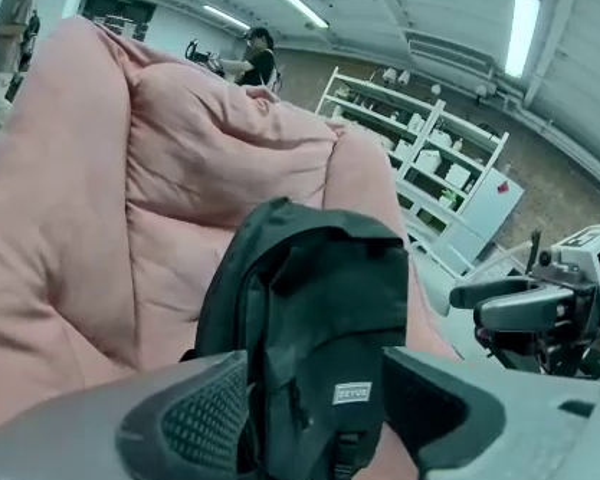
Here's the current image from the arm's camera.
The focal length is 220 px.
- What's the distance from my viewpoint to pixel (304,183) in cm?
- roughly 41 centimetres
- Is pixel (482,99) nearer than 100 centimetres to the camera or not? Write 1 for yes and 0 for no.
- 0
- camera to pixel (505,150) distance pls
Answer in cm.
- roughly 239 centimetres
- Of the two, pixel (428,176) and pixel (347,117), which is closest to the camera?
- pixel (428,176)
